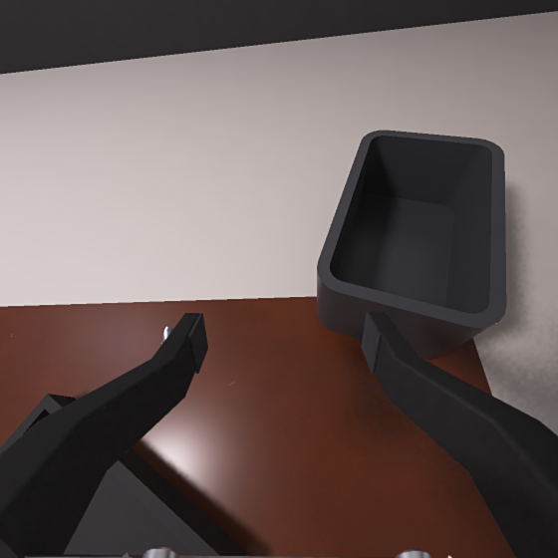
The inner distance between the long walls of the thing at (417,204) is 9.2 centimeters.
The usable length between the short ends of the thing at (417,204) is 15.2 centimeters.
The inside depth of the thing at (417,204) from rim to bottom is 6.6 centimeters.
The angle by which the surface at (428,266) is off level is 0°.
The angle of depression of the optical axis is 60°.
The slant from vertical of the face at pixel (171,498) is 0°.
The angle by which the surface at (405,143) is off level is 90°.
